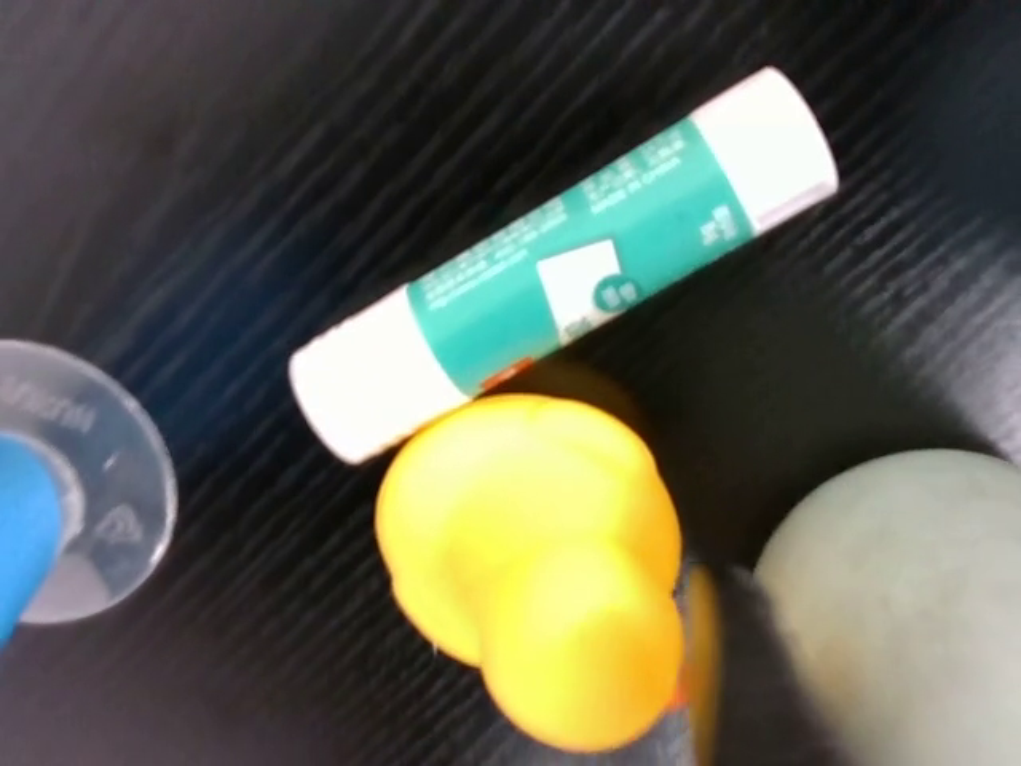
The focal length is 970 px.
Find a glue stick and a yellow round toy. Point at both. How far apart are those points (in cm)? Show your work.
Glue stick: at (745, 163), depth ~ 13.7 cm
Yellow round toy: at (530, 533), depth ~ 14.1 cm
Gap in the image plane ~ 6.1 cm
Depth gap = 14.1 - 13.7 = 0.4 cm
Distance = sqrt(gap in the image plane**2 + depth gap**2) = sqrt(6.1**2 + 0.4**2) = 6.1 cm
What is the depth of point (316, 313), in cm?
16.6
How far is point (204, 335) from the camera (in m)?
0.167
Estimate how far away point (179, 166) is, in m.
0.162
